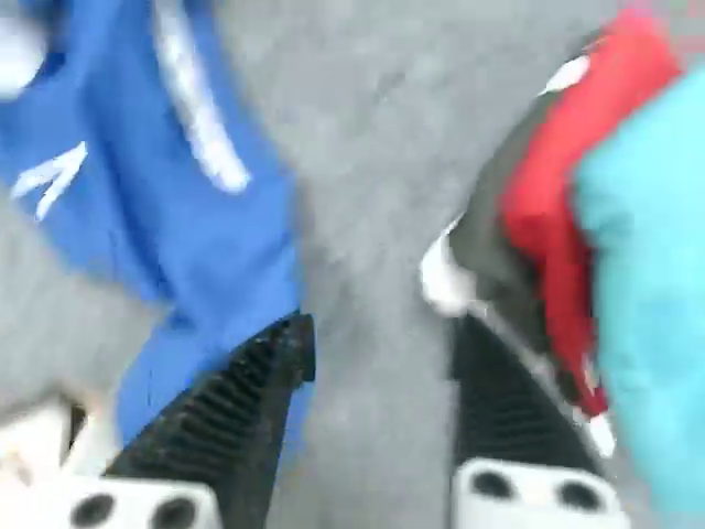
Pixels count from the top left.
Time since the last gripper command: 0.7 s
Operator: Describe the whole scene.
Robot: A two-fingered black and white gripper reaches over a grey surface with fabric items on it. Blue fabric with white markings lies on the left, while dark grey, red and turquoise fabrics are bunched together on the right. The picture is rather blurry.
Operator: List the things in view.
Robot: A blue fabric item with white markings, a pile of red, dark grey and light turquoise fabric, a grey surface, two black gripper fingers and a blurry pale object at the lower left are in view.
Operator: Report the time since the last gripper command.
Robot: The last gripper command was 0.7 s ago.
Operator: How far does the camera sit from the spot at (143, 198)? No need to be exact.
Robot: 233 millimetres
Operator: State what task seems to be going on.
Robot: The gripper seems to be handling or sorting clothes on a grey surface.
